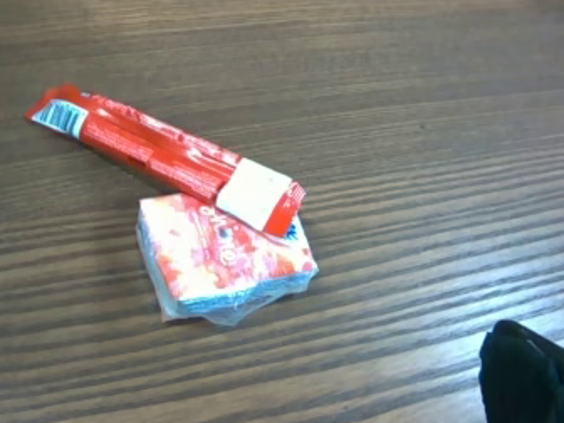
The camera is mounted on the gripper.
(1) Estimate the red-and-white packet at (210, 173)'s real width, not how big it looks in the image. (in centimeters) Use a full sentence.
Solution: Edge to edge, the red-and-white packet at (210, 173) spans 2.5 cm.
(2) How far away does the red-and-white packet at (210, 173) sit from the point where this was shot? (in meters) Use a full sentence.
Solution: The camera sees the red-and-white packet at (210, 173) at a depth of 0.255 m.
